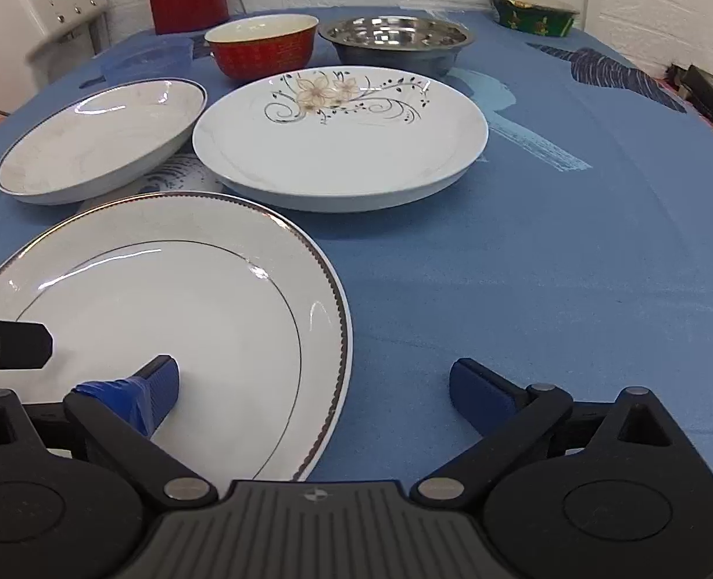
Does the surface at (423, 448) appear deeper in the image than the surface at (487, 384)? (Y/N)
Y

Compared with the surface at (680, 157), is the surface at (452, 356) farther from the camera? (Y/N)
N

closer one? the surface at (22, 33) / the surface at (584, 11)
The surface at (22, 33)

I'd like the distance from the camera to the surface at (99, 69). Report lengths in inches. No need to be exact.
About 19 inches

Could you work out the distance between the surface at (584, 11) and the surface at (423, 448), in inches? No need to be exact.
About 34 inches

